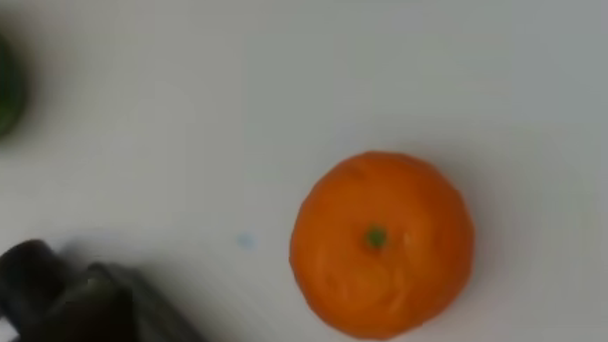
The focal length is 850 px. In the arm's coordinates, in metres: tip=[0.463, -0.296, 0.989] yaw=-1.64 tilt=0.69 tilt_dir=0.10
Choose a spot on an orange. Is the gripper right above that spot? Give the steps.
Orange: pixel (382, 244)
Spot straight below the gripper: (494, 334)
Error right in the image ≈ -0.039 m
Error up in the image ≈ 0.032 m
Image right, in the arm's axes = (cos(yaw), sin(yaw)) = (cos(-1.64), sin(-1.64)) = (-0.069, -0.998)
Image up, in the arm's axes = (-sin(yaw), cos(yaw)) = (0.998, -0.069)
Move = error right × image right + error up × image up = -0.039 × (-0.069, -0.998) + 0.032 × (0.998, -0.069) = (0.035, 0.037) m
Target = tip + move = (0.463, -0.296) + (0.035, 0.037) = (0.498, -0.259) m
Distance to move = √(0.035² + 0.037²) = 0.051 m
Lined up (within 0.02 m)? 0.051 ≥ 0.02, so no
